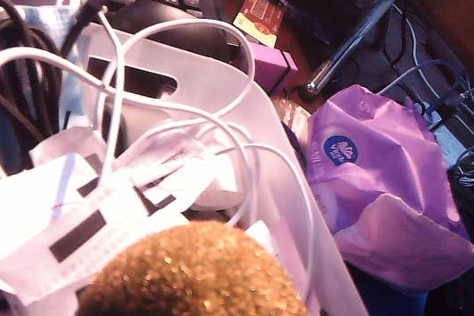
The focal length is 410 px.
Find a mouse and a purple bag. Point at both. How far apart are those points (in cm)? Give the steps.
Mouse: at (203, 40), depth ≈ 34.1 cm
Purple bag: at (377, 171), depth ≈ 27.9 cm
Gap in the image plane ≈ 16.5 cm
Depth gap = 34.1 - 27.9 = 6.2 cm
Straight-line distance = √(gap in the image plane² + depth gap²) = √(16.5² + 6.2²) = 17.6 cm
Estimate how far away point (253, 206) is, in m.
0.224
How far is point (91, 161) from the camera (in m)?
0.164
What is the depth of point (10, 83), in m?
0.154
